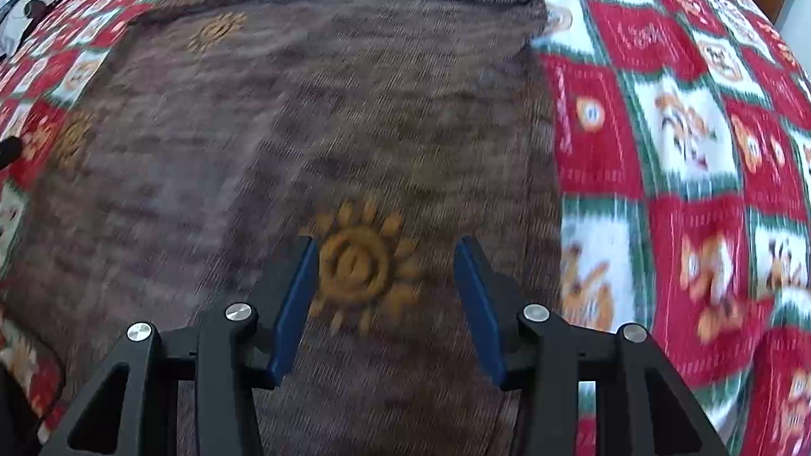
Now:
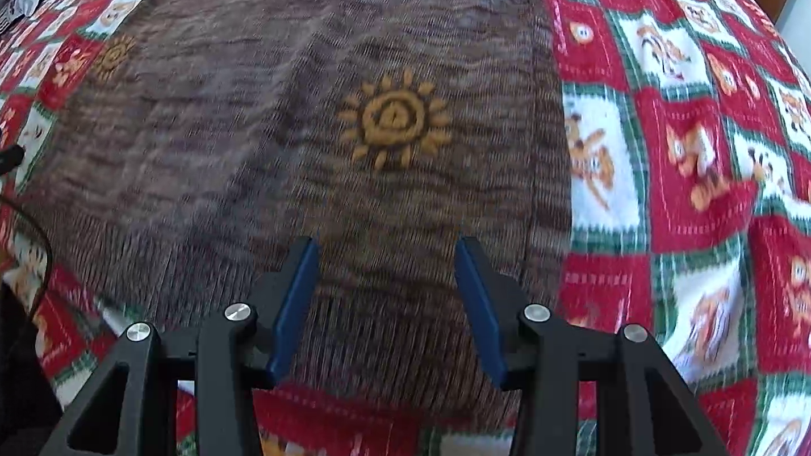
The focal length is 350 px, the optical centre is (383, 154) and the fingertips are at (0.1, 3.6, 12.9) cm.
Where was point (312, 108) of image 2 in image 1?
[260, 248]
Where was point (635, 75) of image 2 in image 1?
[653, 174]
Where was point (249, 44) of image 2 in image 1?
[196, 146]
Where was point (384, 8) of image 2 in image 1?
[347, 96]
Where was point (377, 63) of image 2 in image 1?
[334, 186]
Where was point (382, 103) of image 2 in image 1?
[339, 245]
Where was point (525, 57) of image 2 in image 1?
[518, 173]
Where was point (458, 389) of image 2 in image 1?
out of view
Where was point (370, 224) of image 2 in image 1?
[326, 394]
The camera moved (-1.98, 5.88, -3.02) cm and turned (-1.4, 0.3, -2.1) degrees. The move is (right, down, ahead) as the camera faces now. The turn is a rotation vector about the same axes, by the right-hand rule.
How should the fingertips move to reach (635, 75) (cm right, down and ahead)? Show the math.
In image 1: (653, 174)
Lens distortion: too large to triangulate
Depth ≈ 16.8 cm
Right of the camera ≈ 15.3 cm
Down from the camera ≈ -4.8 cm
From the fingertips = (right, down, depth) − fingertips = (15.3, -4.8, 16.8) − (0.1, 3.6, 12.9) = (15.2, -8.4, 3.9) cm
If I closed now, would that point be between the fingertips? no
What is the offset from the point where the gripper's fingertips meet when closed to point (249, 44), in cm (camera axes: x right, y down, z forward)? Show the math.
In image 1: (196, 146)
Lens distortion: too large to triangulate
Depth ≈ 20.9 cm
Right of the camera ≈ -8.8 cm
Down from the camera ≈ -7.2 cm
From the fingertips = (right, down, depth) − fingertips = (-8.8, -7.2, 20.9) − (0.1, 3.6, 12.9) = (-8.9, -10.8, 8.0) cm
If I closed now, would that point be between the fingertips? no
